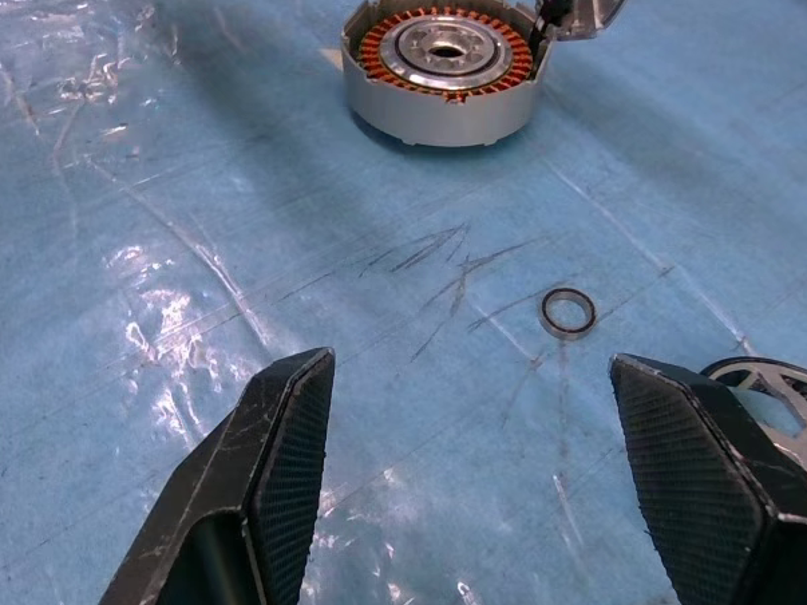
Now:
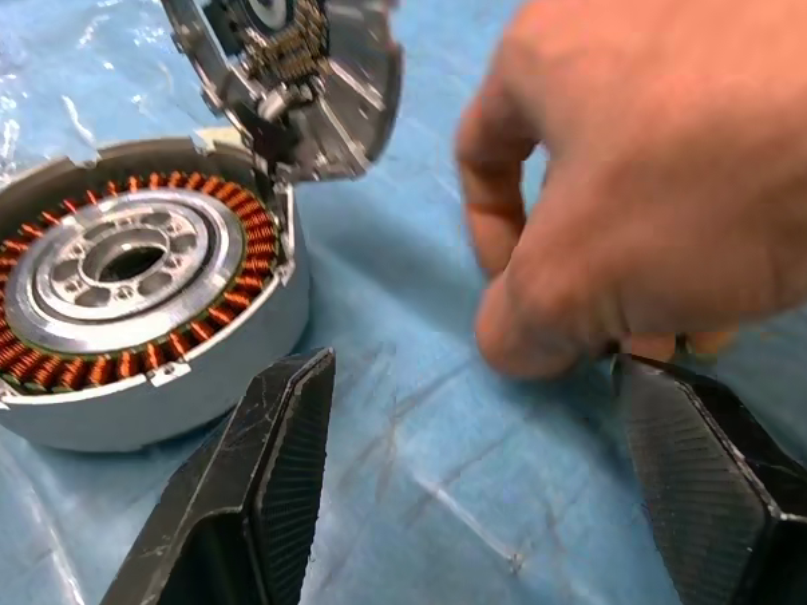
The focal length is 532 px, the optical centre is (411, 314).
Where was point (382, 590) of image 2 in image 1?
[451, 363]
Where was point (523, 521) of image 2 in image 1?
[545, 341]
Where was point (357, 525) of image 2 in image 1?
[438, 327]
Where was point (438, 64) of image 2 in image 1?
hidden
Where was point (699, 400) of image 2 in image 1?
on the gripper
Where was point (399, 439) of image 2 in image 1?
[468, 283]
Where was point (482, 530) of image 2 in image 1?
[517, 342]
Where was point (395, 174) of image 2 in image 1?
hidden
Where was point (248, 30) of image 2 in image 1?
out of view
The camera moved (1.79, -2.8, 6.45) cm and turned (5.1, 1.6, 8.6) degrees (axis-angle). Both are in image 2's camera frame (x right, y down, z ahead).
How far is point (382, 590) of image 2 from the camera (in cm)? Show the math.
Match in image 1: (451, 363)
Lens distortion: small
With the camera's turn undone = (451, 363) rotated by (-5.1, -1.6, -8.6) degrees = (447, 405)
Disparity in y = 405 − 590 = -185 px
Pixels from centre = 405 − 314 = 91 px
Depth = (focal length × move down − pixels from centre × move ahead) ÷ disparity = (532 × (-2.8) − 91 × 6.45) ÷ (-185) = (-1489.6 − 586.95) ÷ (-185) = -2076.55 ÷ (-185) = 11.2 cm
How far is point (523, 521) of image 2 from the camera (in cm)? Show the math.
Match in image 1: (545, 341)
Lens distortion: small
With the camera's turn undone = (545, 341) rotated by (-5.1, -1.6, -8.6) degrees = (536, 369)
Disparity in y = 369 − 521 = -152 px
Pixels from centre = 369 − 314 = 55 px
Depth = (focal length × move down − pixels from centre × move ahead) ÷ disparity = (532 × (-2.8) − 55 × 6.45) ÷ (-152) = (-1489.6 − 354.75) ÷ (-152) = -1844.35 ÷ (-152) = 12.1 cm
